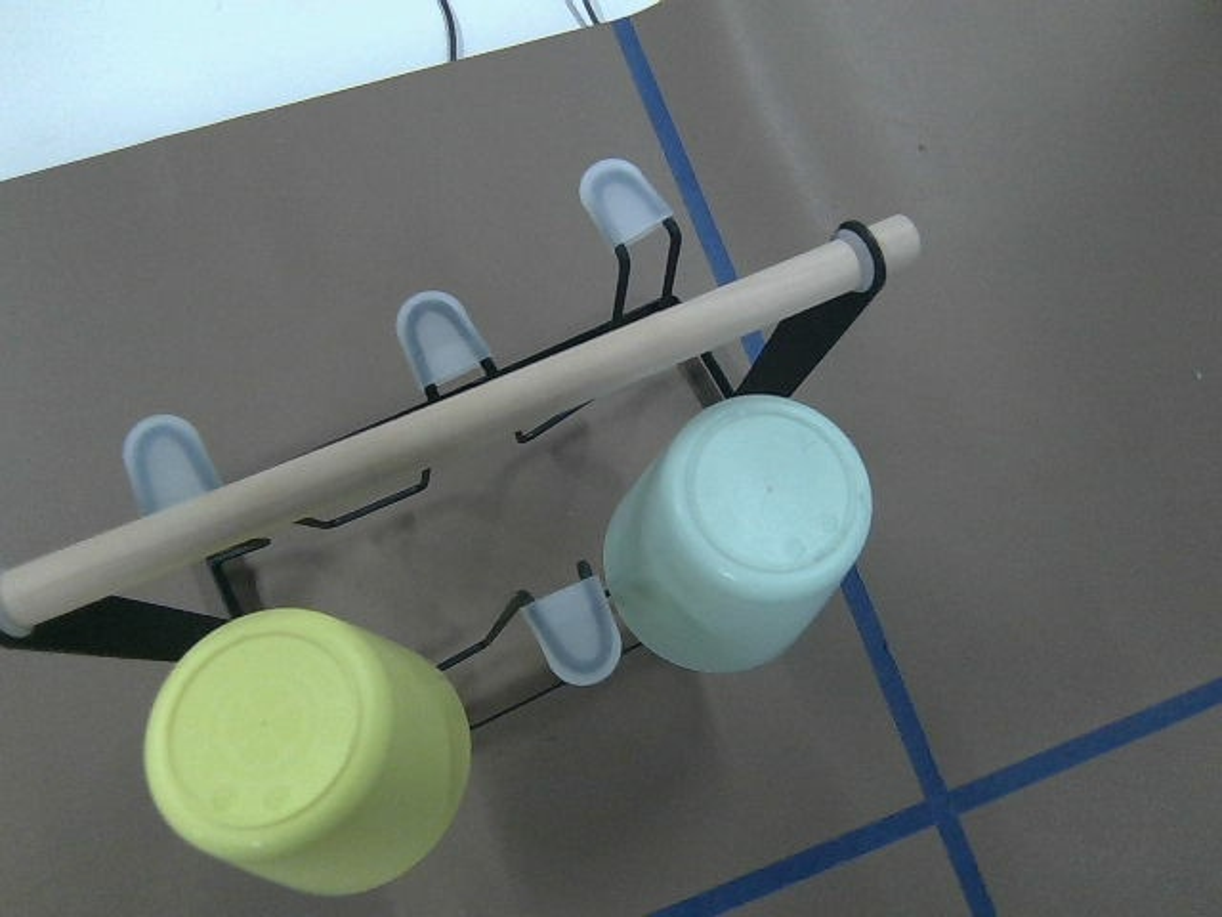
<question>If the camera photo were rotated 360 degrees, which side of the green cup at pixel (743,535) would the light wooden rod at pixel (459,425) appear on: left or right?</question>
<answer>left</answer>
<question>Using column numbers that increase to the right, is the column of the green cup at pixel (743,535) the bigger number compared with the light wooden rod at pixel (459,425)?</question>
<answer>yes</answer>
